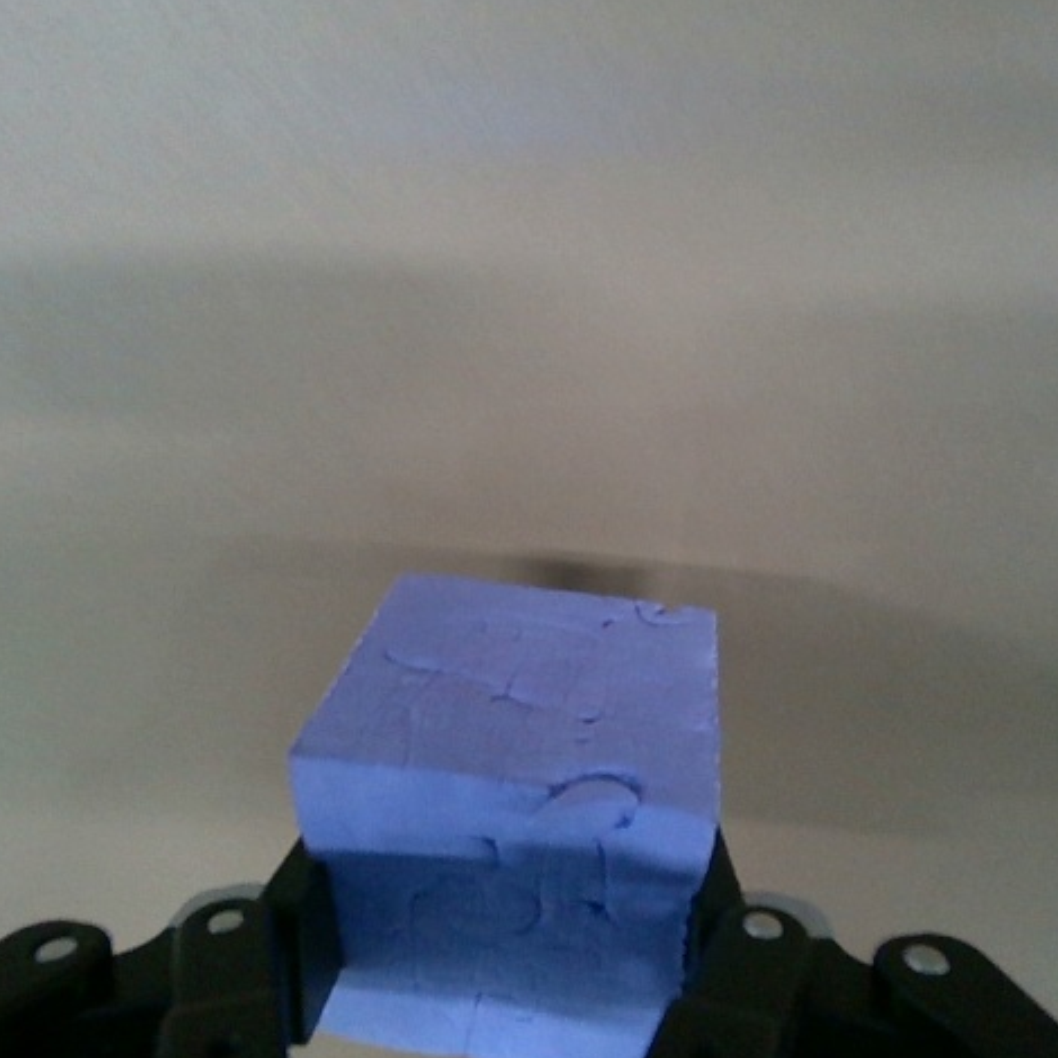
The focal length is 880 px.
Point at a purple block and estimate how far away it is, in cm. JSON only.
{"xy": [507, 757], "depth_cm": 12.2}
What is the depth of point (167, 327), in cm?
18.5
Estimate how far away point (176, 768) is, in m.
0.238
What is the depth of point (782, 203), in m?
0.166
